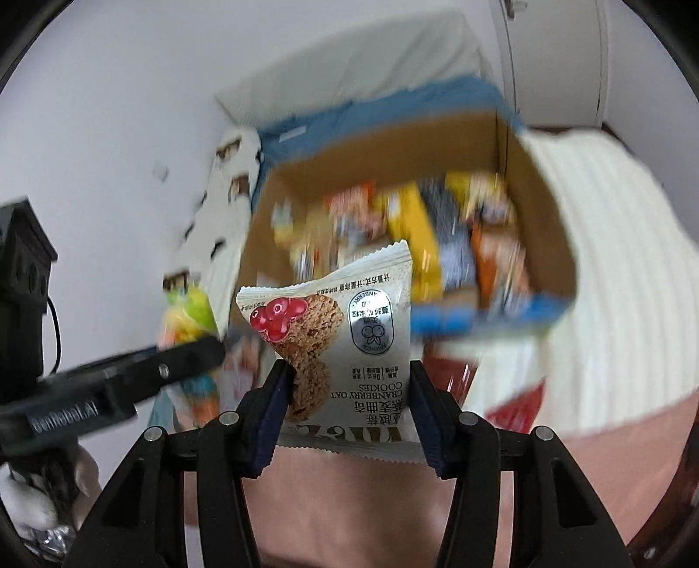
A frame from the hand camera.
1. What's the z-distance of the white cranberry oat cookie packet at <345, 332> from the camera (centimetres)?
9.8 cm
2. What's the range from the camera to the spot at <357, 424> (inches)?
4.1 in
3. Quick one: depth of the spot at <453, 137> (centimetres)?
29.7 cm
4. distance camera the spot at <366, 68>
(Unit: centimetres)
107.3 cm
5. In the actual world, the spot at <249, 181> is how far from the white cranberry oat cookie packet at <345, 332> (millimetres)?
1206 mm
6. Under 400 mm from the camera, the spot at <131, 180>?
no
